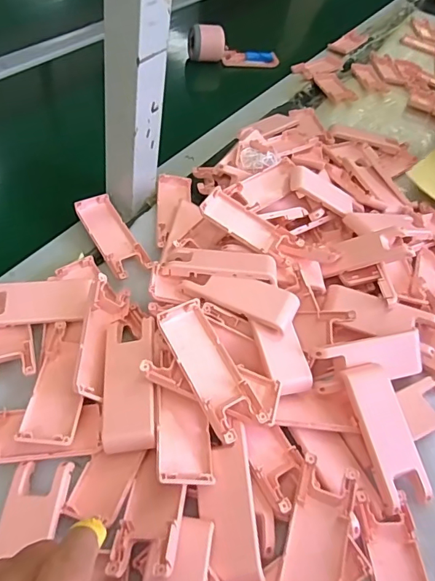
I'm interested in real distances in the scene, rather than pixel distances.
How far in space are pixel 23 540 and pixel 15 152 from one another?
144.1 cm

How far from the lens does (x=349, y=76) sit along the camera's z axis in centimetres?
79.8

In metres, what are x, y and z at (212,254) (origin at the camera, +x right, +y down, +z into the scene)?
(-0.005, -0.035, 0.449)

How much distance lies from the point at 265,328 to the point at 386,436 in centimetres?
12.0

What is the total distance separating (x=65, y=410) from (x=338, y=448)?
0.211 m

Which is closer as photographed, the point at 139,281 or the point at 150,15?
the point at 150,15

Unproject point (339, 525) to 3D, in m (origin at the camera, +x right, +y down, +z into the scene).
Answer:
(0.081, 0.157, 0.344)

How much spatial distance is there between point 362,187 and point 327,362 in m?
0.262

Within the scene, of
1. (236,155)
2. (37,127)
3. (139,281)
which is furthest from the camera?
(37,127)

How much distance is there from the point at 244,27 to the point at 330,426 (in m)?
1.245

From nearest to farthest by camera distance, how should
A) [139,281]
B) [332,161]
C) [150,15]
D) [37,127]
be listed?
[150,15]
[139,281]
[332,161]
[37,127]

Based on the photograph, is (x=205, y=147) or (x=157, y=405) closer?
(x=157, y=405)

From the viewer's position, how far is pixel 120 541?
307 millimetres

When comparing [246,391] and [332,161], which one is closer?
[246,391]

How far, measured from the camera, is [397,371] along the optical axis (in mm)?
421

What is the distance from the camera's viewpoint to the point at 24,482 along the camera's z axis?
33.5 centimetres

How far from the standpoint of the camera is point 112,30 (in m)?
0.360

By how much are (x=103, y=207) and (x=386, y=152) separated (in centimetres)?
40.8

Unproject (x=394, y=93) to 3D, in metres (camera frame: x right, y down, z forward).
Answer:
(0.297, -0.331, 0.769)

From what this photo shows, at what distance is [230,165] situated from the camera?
523mm

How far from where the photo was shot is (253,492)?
1.155 feet

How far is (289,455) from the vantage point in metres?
0.372

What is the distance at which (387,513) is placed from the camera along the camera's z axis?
0.367m
